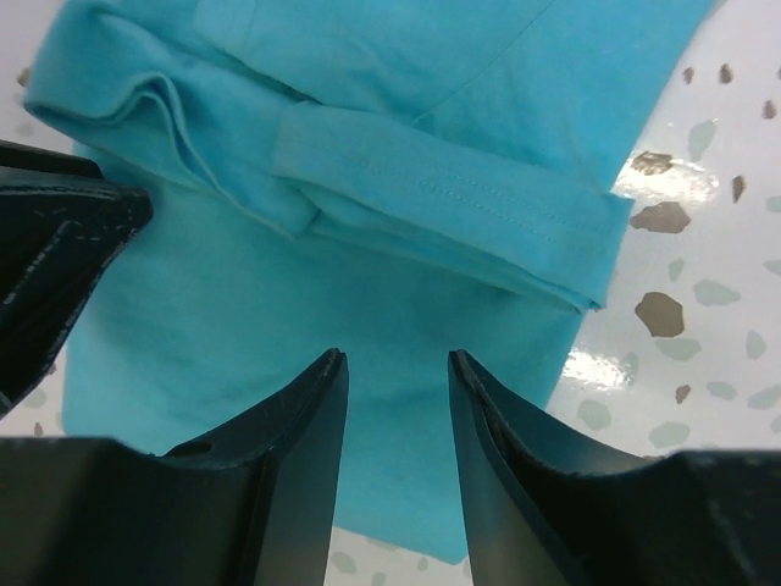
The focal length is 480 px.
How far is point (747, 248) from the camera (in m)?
0.177
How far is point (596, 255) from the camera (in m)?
0.145
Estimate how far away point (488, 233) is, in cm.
14.7
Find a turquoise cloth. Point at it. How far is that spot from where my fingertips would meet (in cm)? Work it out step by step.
Where the fingertips would meet: at (395, 358), depth ~ 14.9 cm
Turquoise cloth: at (378, 177), depth ~ 15.0 cm
Ahead = object depth - fingertip depth = 15.0 - 14.9 = 0.1 cm
Right of the fingertips ~ -0.5 cm
Down from the fingertips ~ -5.6 cm
Straight-line distance = sqrt(ahead**2 + right**2 + down**2) = sqrt(0.1**2 + (-0.5)**2 + (-5.6)**2) = 5.6 cm
